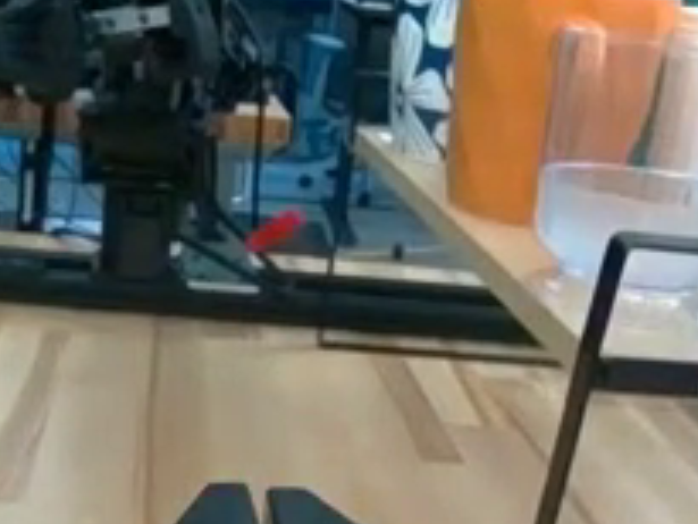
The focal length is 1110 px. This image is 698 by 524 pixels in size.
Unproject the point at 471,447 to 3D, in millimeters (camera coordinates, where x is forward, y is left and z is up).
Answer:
(613, -64, -101)

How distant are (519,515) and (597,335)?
246mm

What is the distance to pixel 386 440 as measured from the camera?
1.988ft

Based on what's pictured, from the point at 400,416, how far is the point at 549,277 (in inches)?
10.25

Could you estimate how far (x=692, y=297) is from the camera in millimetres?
343

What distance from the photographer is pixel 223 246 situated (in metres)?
0.79

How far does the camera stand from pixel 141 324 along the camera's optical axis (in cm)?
72.8

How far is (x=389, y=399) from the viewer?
66.3cm

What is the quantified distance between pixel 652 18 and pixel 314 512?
15.67 inches

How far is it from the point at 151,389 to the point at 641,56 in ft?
1.05

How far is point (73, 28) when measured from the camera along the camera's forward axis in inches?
22.85

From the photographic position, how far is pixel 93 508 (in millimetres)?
481

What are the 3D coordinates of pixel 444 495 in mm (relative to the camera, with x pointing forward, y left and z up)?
(551, -45, -115)

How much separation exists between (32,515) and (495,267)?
0.736ft

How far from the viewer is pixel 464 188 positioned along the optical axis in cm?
48.8

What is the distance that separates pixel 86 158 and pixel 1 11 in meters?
0.18

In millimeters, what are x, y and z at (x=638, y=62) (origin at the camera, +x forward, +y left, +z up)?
(460, -110, 77)

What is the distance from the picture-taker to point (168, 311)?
0.75 m
